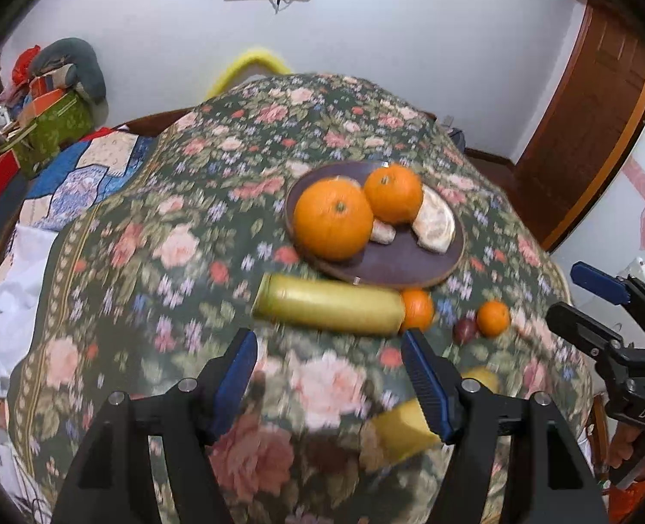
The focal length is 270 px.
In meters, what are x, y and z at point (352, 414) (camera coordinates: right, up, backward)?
(0.019, -0.102, -0.157)

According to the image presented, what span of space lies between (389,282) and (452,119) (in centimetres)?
182.7

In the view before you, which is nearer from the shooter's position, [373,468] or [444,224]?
[373,468]

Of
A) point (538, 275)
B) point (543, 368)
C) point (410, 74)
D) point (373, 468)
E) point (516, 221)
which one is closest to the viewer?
point (373, 468)

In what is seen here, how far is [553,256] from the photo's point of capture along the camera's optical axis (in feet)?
3.38

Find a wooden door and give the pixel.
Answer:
(588, 129)

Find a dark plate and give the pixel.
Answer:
[395, 267]

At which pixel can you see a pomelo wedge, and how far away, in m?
[435, 222], 0.260 m

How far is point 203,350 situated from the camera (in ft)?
0.55

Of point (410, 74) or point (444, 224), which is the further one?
point (410, 74)

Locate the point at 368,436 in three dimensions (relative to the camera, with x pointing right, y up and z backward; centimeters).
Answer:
(2.9, -11.5, -14.5)

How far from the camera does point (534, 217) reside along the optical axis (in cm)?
152.7

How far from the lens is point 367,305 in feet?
0.62

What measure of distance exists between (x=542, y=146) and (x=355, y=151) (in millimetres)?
2085

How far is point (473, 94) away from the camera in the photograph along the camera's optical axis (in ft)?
4.32

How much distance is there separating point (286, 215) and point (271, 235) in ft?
0.08

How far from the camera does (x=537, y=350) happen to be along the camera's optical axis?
0.20 metres

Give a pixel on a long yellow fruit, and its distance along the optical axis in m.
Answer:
(330, 306), 0.186 m

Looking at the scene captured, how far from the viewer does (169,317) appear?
174 millimetres

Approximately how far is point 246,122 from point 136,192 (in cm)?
27.8

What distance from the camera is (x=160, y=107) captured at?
3.538ft
